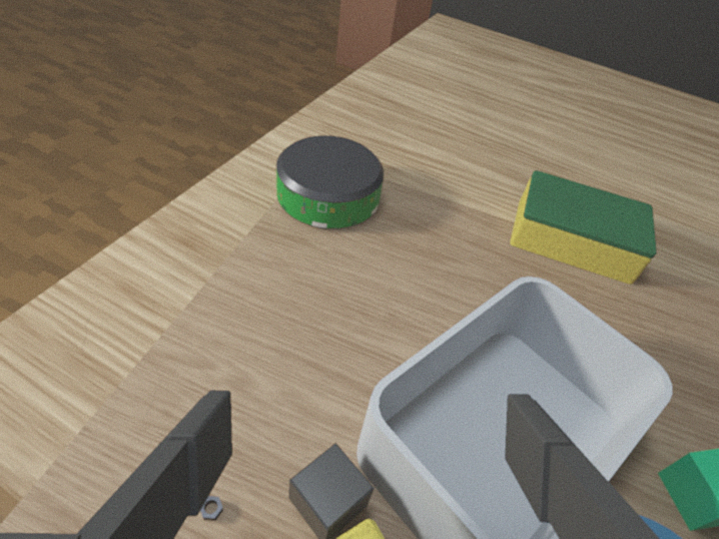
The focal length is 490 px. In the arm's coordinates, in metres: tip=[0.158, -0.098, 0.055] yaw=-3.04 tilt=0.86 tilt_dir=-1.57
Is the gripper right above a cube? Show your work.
Cube: at (330, 492)
Going straight down, the gripper lands at: (345, 502)
Offset right in the image ~ -0.007 m
Offset up in the image ~ 0.004 m
Image right, in the arm's axes = (cos(yaw), sin(yaw)) = (cos(-3.04), sin(-3.04)) = (-0.995, -0.101)
Image up, in the arm's axes = (-sin(yaw), cos(yaw)) = (0.101, -0.995)
Move = offset right * image right + offset up * image up = -0.007 * (-0.995, -0.101) + 0.004 * (0.101, -0.995) = (0.007, -0.003) m
Goal = tip + move = (0.158, -0.098) + (0.007, -0.003) = (0.165, -0.101) m
Distance to move = sqrt(0.007**2 + (-0.003)**2) = 0.008 m
Lined up (within 0.02 m)? 0.008 < 0.02, so yes
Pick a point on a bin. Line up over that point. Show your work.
Bin: at (470, 403)
Going straight down, the gripper lands at: (345, 502)
Offset right in the image ~ 0.074 m
Offset up in the image ~ 0.067 m
Image right, in the arm's axes = (cos(yaw), sin(yaw)) = (cos(-3.04), sin(-3.04)) = (-0.995, -0.101)
Image up, in the arm's axes = (-sin(yaw), cos(yaw)) = (0.101, -0.995)
Move = offset right * image right + offset up * image up = 0.074 * (-0.995, -0.101) + 0.067 * (0.101, -0.995) = (-0.067, -0.074) m
Goal = tip + move = (0.158, -0.098) + (-0.067, -0.074) = (0.091, -0.172) m
Distance to move = sqrt((-0.067)**2 + (-0.074)**2) = 0.100 m
Lined up to begin with (within 0.02 m)? 0.100 >= 0.02, so no
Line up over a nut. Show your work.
Nut: at (214, 514)
Going straight down, the gripper lands at: (345, 502)
Offset right in the image ~ -0.061 m
Offset up in the image ~ -0.002 m
Image right, in the arm's axes = (cos(yaw), sin(yaw)) = (cos(-3.04), sin(-3.04)) = (-0.995, -0.101)
Image up, in the arm's axes = (-sin(yaw), cos(yaw)) = (0.101, -0.995)
Move = offset right * image right + offset up * image up = -0.061 * (-0.995, -0.101) + (-0.002) * (0.101, -0.995) = (0.060, 0.008) m
Goal = tip + move = (0.158, -0.098) + (0.060, 0.008) = (0.218, -0.090) m
Distance to move = sqrt(0.060**2 + 0.008**2) = 0.061 m
Lined up to begin with (within 0.02 m)? 0.061 >= 0.02, so no
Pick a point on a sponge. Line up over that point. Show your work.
Sponge: at (585, 227)
Going straight down, the gripper lands at: (345, 502)
Offset right in the image ~ 0.170 m
Offset up in the image ~ 0.200 m
Image right, in the arm's axes = (cos(yaw), sin(yaw)) = (cos(-3.04), sin(-3.04)) = (-0.995, -0.101)
Image up, in the arm's axes = (-sin(yaw), cos(yaw)) = (0.101, -0.995)
Move = offset right * image right + offset up * image up = 0.170 * (-0.995, -0.101) + 0.200 * (0.101, -0.995) = (-0.149, -0.216) m
Goal = tip + move = (0.158, -0.098) + (-0.149, -0.216) = (0.009, -0.314) m
Distance to move = sqrt((-0.149)**2 + (-0.216)**2) = 0.262 m
Lined up to begin with (within 0.02 m)? 0.262 >= 0.02, so no
